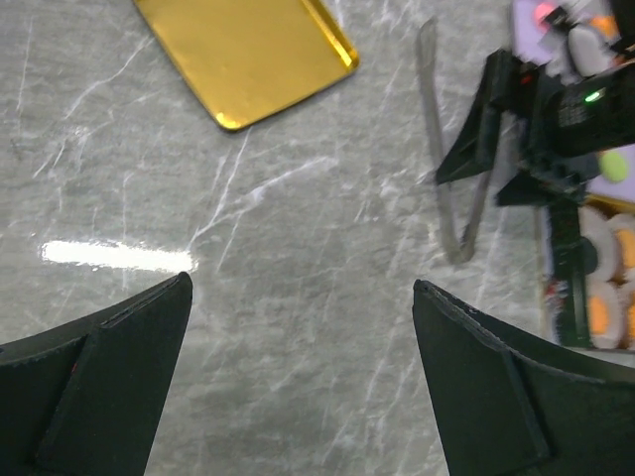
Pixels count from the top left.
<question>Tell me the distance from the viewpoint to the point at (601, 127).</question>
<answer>27.7 cm</answer>
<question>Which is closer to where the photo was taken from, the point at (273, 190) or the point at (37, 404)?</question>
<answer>the point at (37, 404)</answer>
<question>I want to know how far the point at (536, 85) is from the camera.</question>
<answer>31.5 cm</answer>
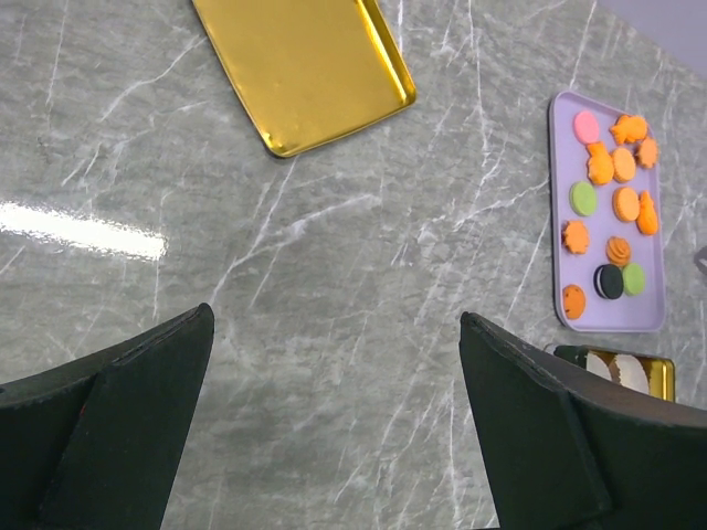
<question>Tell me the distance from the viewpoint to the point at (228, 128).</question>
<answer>36.2 cm</answer>
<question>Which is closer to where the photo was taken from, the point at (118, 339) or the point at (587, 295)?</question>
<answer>the point at (118, 339)</answer>
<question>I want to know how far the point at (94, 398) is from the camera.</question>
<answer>8.2 cm</answer>
